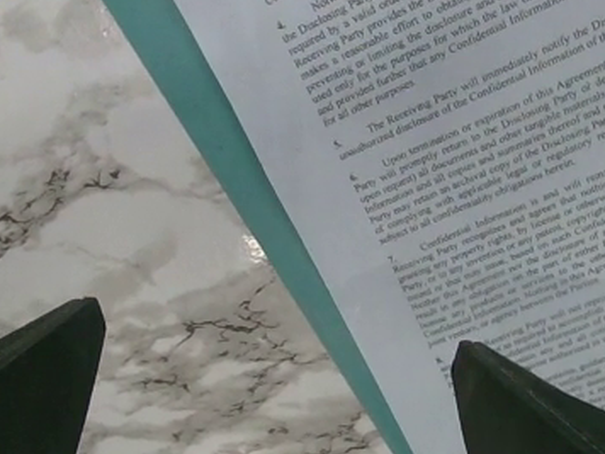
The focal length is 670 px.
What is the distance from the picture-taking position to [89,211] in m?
0.246

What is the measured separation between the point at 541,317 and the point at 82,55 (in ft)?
0.623

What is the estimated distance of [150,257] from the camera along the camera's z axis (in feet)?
0.824

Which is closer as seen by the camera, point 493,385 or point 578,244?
point 493,385

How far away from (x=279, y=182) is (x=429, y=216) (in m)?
0.055

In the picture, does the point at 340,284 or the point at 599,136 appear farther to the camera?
the point at 340,284

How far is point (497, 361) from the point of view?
0.124 m

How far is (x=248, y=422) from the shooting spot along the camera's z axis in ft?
0.906

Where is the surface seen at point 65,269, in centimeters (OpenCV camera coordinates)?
(-9.1, 1.7, 25.5)

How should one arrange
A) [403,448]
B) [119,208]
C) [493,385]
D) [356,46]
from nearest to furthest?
[493,385]
[356,46]
[119,208]
[403,448]

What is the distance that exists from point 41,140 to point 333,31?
0.359ft

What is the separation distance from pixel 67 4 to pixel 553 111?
6.45 inches

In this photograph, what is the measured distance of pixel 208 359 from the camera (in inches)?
10.46

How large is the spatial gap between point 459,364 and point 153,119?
0.462ft

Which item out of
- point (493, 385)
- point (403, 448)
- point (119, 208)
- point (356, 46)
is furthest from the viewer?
point (403, 448)

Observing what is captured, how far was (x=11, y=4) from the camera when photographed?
0.221 metres

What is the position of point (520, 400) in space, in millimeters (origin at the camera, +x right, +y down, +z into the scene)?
(34, 27, 103)

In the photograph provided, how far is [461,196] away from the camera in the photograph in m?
0.236

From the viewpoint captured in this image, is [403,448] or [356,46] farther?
[403,448]

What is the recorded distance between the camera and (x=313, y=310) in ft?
0.838

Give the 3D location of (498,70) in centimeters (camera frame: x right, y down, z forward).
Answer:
(6.4, -5.1, 22.0)

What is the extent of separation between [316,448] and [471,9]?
0.595 feet

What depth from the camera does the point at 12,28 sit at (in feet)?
0.734
